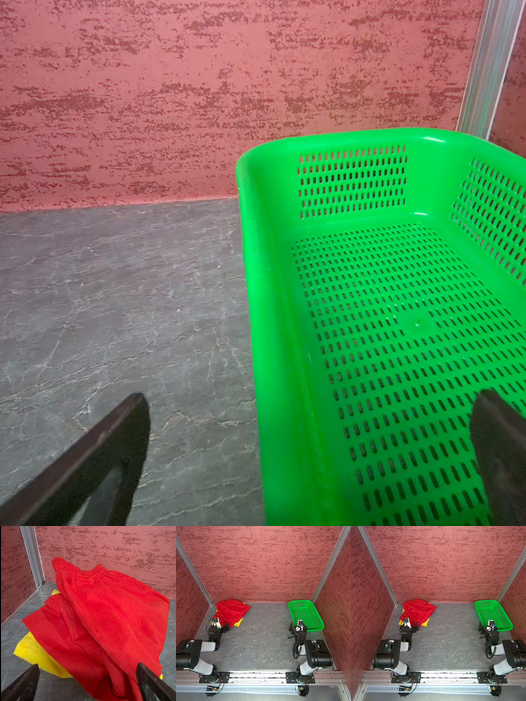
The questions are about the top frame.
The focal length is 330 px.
Along the viewing direction, how far away is the green perforated basket near (248, 244) in meters? Leave out the unit.
Answer: 0.203
Is the green perforated basket near (248, 244) left or right of the robot hand?
Answer: left
